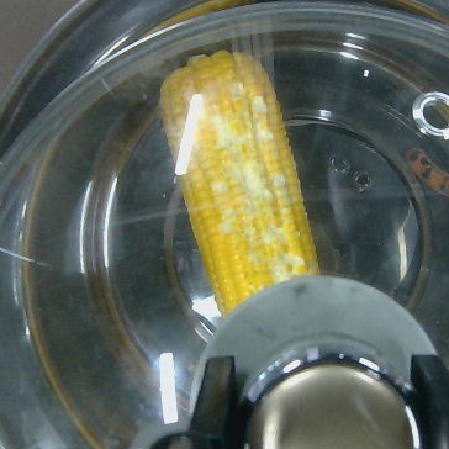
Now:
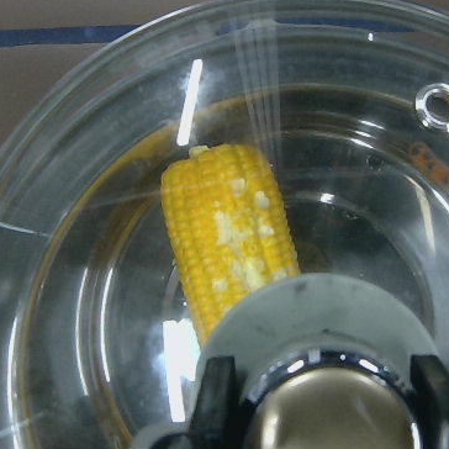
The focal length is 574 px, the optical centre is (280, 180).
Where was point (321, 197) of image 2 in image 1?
[319, 114]
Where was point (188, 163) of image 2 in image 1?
[186, 70]
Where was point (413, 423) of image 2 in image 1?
moved
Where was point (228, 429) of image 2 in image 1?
on the gripper
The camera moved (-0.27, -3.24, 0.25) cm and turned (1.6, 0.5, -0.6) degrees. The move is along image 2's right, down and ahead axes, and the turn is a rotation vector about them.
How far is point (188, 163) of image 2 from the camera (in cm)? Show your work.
Match in image 1: (186, 70)
Lens distortion: small
With the camera's turn undone = (186, 70) rotated by (-1.6, -0.5, 0.6) degrees = (182, 85)
Disparity in y = 85 - 163 = -78 px
Pixels from centre = 85 - 180 = -95 px
Depth = (focal length * move down - pixels from centre * move ahead) / disparity = (574 * (-3.24) - (-95) * 0.25) / (-78) = (-1859.76 - (-23.75)) / (-78) = -1836.01 / (-78) = 23.5 cm
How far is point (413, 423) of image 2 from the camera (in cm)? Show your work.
Match in image 1: it moved, so can't triangulate
Estimated depth: about 12.8 cm
